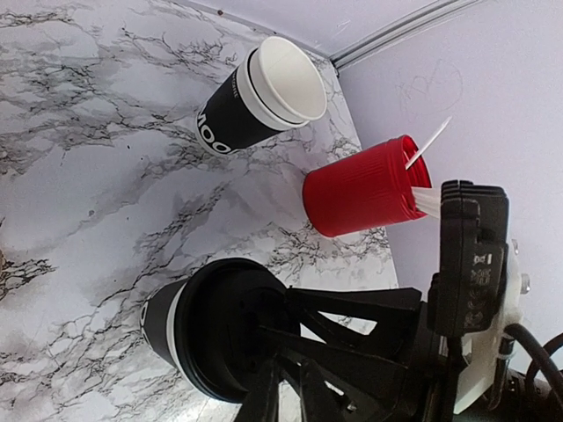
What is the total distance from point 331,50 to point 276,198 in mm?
441

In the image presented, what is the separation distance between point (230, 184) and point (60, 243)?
192 mm

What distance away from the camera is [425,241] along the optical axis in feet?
1.916

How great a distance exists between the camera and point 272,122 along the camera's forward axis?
0.245m

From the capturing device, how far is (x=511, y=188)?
0.463 m

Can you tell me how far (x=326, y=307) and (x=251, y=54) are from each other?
211mm

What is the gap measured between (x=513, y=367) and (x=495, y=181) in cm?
43.2

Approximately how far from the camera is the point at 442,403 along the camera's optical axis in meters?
0.099

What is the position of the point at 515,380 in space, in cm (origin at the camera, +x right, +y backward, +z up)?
(12.4, -11.1, -8.9)

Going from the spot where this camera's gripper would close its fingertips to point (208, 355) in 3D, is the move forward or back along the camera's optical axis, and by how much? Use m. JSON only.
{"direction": "forward", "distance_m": 0.044}

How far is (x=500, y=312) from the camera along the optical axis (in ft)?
0.255

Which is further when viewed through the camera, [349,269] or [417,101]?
[417,101]

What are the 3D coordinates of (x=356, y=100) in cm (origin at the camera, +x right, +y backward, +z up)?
(16.6, -66.0, 27.7)

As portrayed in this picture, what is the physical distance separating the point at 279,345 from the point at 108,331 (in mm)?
157

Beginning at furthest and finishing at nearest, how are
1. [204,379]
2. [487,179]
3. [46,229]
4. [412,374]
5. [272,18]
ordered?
[487,179] → [272,18] → [46,229] → [204,379] → [412,374]

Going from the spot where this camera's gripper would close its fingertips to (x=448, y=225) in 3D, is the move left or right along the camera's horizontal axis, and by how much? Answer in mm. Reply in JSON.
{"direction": "right", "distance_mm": 49}

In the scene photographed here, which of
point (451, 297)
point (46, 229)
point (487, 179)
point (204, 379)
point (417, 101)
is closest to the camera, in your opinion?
point (451, 297)

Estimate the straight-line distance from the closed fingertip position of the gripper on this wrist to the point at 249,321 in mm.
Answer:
66

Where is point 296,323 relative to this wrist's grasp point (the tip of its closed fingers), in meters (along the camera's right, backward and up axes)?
(0.005, -0.089, -0.015)

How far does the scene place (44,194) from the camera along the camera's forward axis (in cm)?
18.4

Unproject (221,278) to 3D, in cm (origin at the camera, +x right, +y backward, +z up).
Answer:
(-3.5, -15.5, -3.3)

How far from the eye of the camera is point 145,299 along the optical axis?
9.07 inches

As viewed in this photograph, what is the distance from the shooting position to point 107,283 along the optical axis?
0.210 meters

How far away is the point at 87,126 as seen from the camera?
0.219 meters

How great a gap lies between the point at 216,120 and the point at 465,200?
24.1 cm

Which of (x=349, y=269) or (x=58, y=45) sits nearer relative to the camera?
(x=58, y=45)

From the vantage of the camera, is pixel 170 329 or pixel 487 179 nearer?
pixel 170 329
